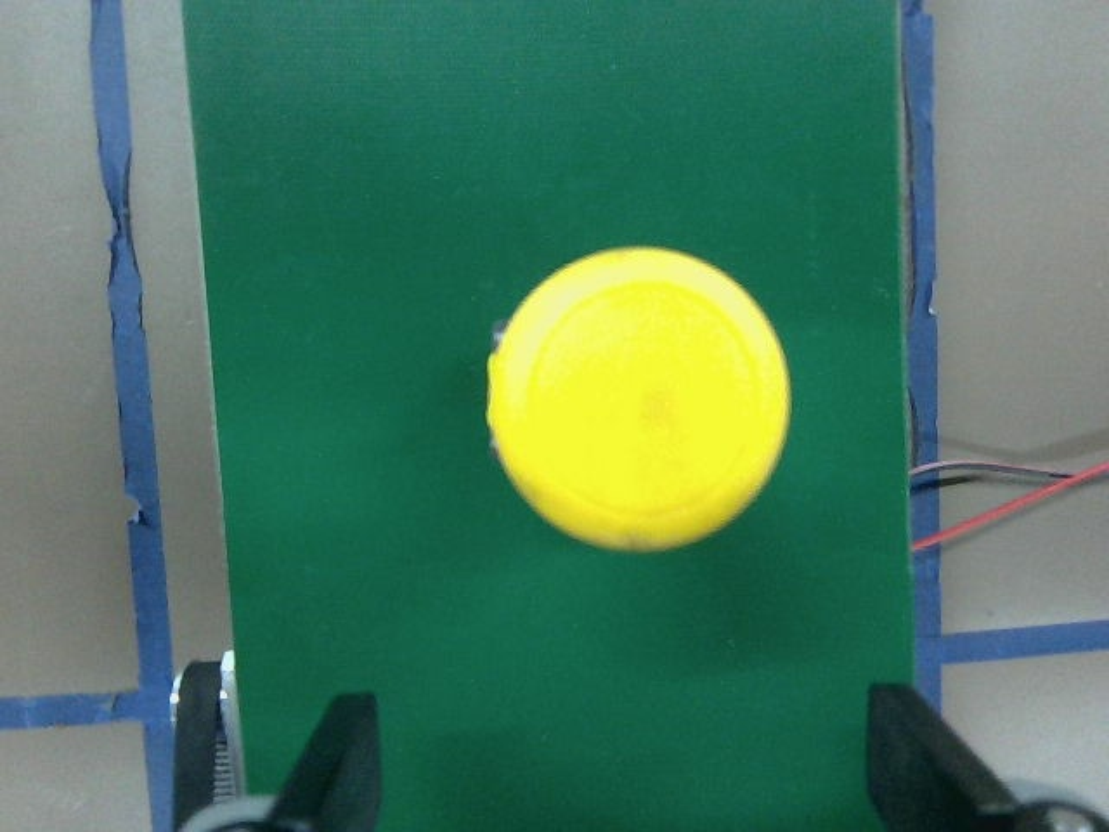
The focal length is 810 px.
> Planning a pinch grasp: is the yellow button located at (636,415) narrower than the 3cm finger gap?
No
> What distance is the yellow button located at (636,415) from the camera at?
About 13.6cm
